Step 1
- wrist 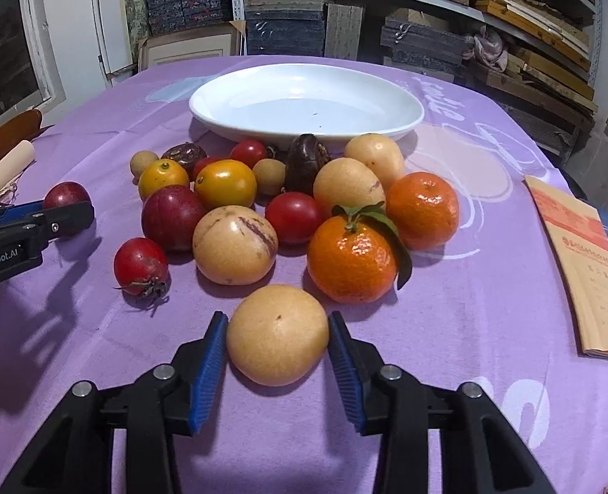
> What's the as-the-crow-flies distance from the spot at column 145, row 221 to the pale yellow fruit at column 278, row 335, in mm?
103 millimetres.
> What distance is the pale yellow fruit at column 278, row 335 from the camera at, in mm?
101 millimetres.
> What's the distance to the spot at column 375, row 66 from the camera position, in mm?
554 millimetres.
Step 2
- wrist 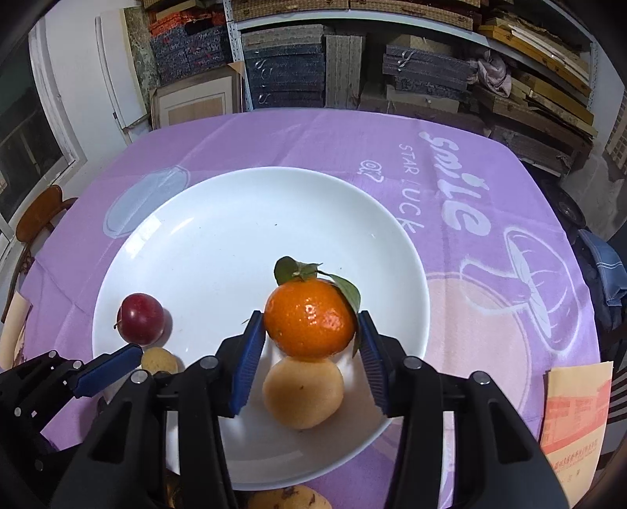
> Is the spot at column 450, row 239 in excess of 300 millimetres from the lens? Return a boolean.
False
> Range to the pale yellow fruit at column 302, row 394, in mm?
105 millimetres.
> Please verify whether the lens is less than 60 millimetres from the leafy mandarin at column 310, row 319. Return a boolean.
False
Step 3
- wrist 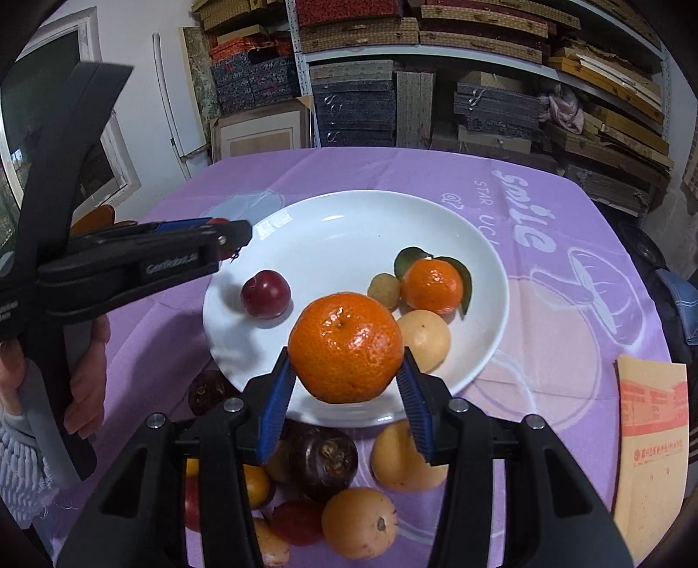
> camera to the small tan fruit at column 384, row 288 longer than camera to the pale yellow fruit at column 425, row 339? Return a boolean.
True
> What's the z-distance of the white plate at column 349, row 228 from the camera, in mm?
298 millimetres.
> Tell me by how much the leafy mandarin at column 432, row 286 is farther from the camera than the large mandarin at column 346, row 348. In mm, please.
88 millimetres.
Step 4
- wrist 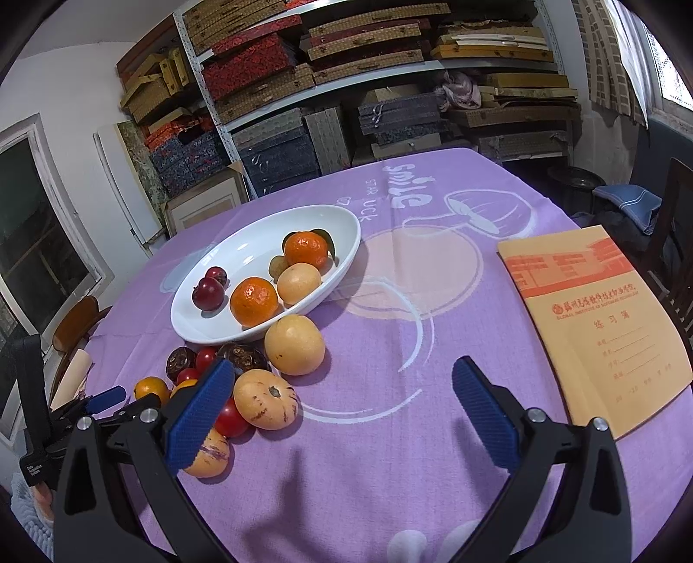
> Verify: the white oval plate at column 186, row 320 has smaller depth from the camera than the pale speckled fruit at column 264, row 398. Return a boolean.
False
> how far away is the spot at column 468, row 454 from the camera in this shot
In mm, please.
119 millimetres.
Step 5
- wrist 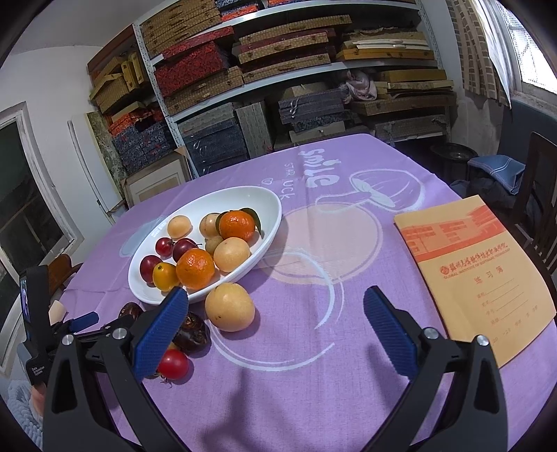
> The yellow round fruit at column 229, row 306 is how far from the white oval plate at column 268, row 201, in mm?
188 millimetres.
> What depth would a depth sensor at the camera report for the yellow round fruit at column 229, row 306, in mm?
171 millimetres.
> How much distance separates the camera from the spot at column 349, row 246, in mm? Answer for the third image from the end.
282 millimetres.
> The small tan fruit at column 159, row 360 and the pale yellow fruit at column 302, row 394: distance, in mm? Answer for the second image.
92 millimetres.
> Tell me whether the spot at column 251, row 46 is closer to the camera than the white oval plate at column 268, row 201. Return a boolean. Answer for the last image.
False
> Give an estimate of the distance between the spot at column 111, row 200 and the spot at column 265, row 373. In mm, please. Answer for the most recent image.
1740 millimetres.
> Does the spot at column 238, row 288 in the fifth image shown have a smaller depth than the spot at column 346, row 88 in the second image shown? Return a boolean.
True
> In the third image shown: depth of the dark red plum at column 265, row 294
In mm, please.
200 millimetres.
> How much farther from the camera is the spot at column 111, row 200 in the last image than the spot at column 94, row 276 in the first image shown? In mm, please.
1151 millimetres.
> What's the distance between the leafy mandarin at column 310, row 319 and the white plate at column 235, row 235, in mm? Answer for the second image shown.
131 millimetres.
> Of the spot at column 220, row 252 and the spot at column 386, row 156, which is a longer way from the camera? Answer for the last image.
The spot at column 386, row 156.
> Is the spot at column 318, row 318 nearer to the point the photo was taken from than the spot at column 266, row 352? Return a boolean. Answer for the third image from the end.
True
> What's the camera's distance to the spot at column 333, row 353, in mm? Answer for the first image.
109 millimetres.
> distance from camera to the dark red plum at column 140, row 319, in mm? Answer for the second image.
130 millimetres.
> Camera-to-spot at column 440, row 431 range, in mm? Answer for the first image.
65 millimetres.
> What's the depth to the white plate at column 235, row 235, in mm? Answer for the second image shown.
214 millimetres.
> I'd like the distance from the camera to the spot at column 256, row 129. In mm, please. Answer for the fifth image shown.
1257 millimetres.
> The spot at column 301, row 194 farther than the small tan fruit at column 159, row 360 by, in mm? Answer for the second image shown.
97 millimetres.
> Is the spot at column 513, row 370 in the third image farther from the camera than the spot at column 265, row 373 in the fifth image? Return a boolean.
True
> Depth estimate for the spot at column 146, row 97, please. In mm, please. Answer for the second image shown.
969 millimetres.
